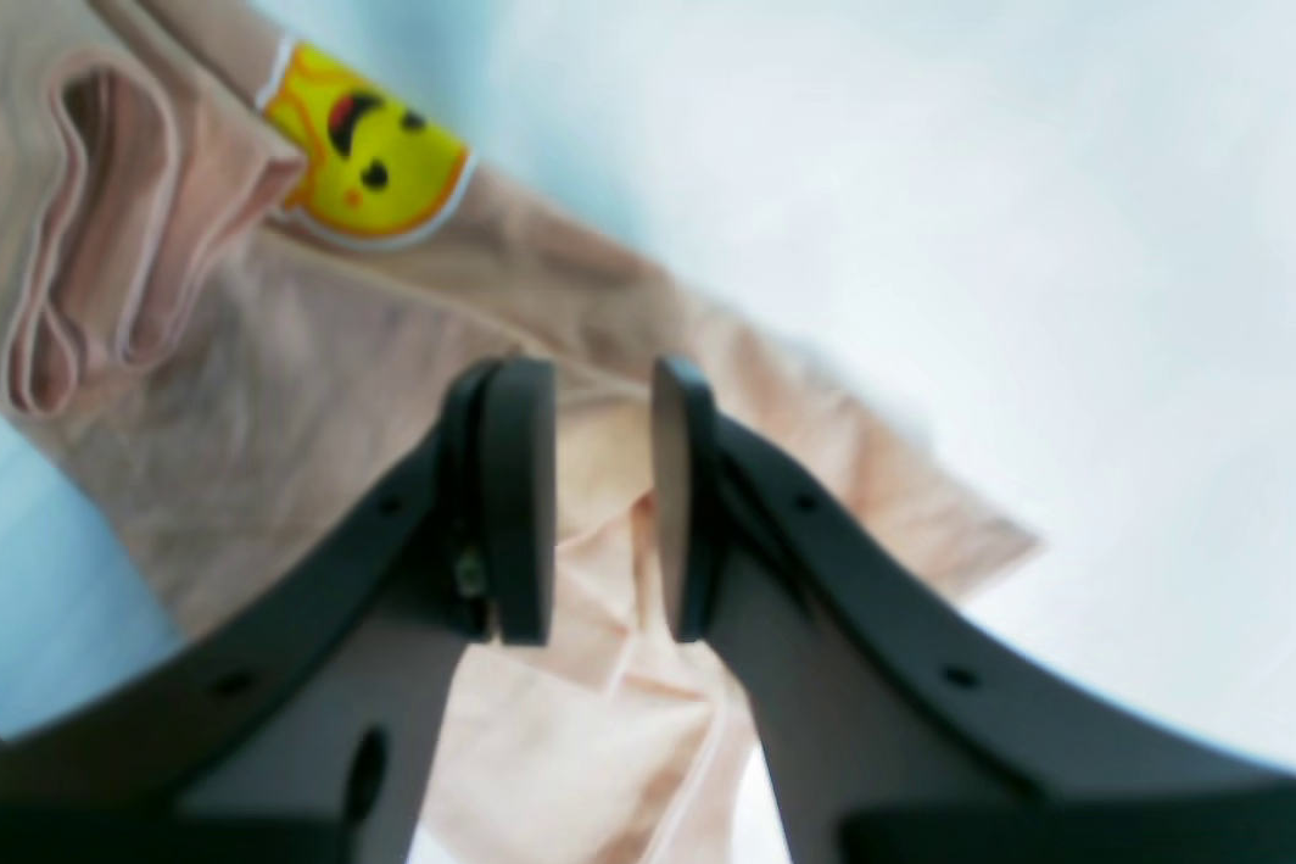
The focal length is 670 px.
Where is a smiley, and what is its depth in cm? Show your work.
Location: (370, 151)
Edge pixels: (261, 108), (440, 219)
Span in pixels = √((440 − 261)² + (219 − 108)²) = 211 px
Physical span ≈ 6.8 cm
Distance = focal length × physical span / span in pixels = 670 × 6.8 / 211 = 21.6 cm
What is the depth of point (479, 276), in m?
0.224
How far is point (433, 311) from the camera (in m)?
0.219
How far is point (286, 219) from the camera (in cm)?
22.3
